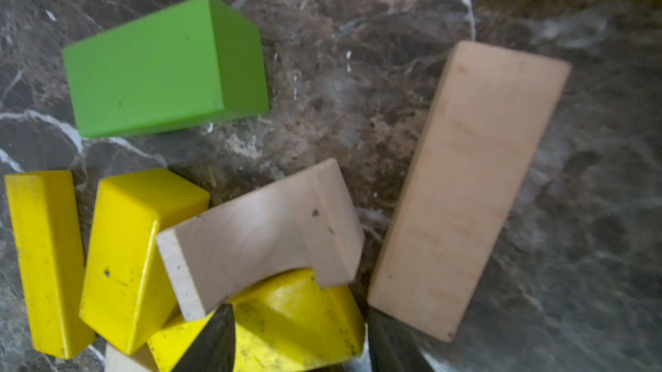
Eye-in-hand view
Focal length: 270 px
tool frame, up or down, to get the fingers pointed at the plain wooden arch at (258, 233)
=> Up.
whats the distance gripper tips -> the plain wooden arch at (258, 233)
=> 3.1 cm.
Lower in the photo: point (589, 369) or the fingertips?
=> Point (589, 369).
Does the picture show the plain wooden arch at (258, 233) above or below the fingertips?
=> Above.
